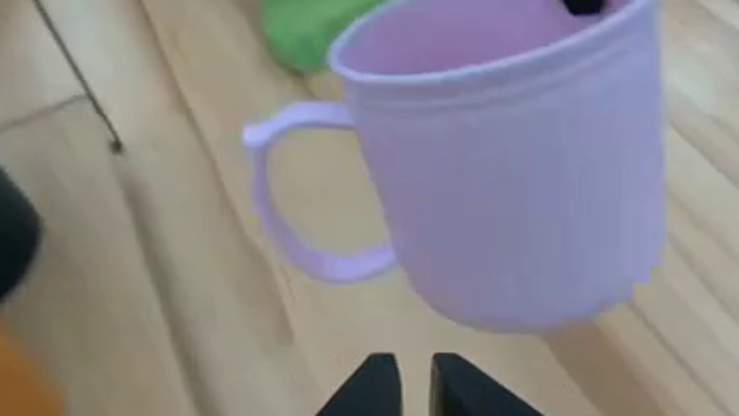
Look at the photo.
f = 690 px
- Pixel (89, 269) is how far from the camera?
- 0.348 m.
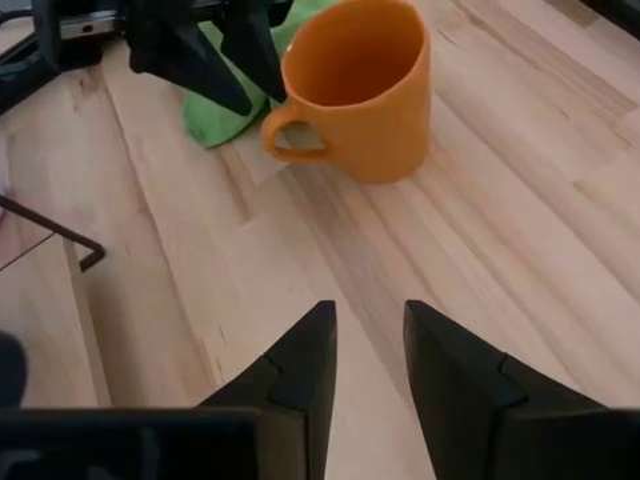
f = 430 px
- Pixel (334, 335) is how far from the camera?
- 0.090 m.
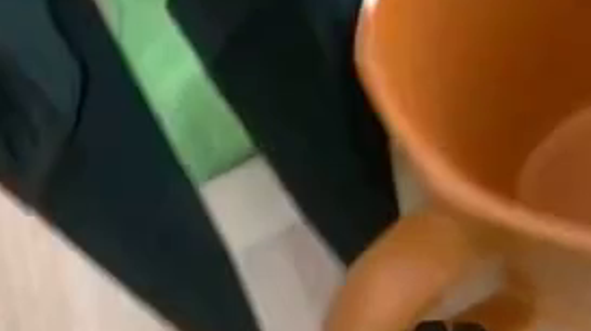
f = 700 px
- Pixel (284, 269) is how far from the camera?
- 0.207 m.
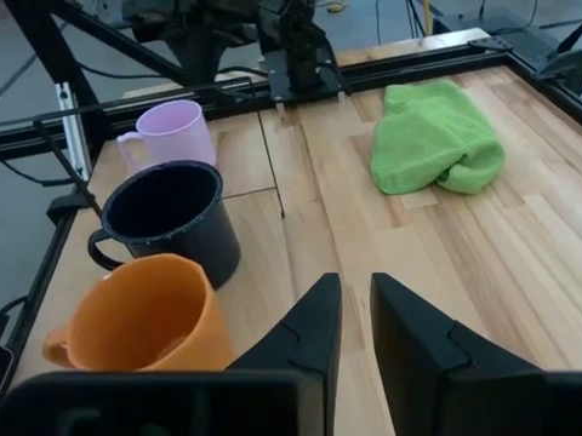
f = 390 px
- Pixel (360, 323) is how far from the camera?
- 0.373 m.
